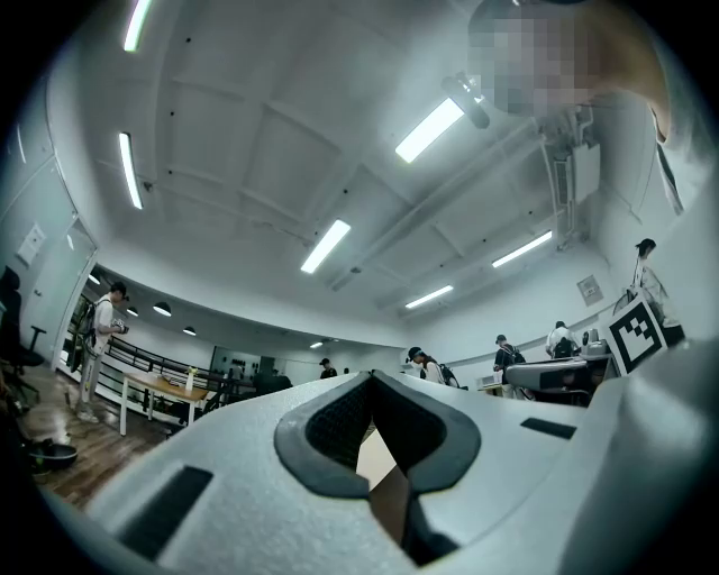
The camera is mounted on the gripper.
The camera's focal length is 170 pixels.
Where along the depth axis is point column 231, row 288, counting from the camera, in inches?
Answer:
About 110.5in
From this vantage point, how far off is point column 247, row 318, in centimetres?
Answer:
About 281.1cm
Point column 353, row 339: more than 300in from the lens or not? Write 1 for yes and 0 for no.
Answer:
0
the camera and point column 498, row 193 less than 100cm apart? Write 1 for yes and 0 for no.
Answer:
0
